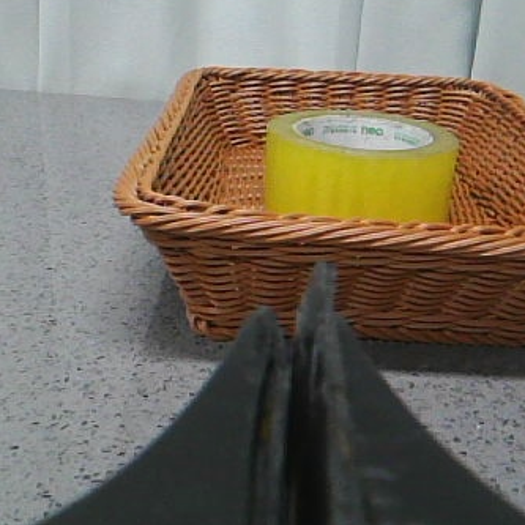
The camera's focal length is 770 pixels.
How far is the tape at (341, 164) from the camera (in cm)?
42.6
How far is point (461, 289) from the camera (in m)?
0.312
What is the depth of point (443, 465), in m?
0.077
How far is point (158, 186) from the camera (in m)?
0.350
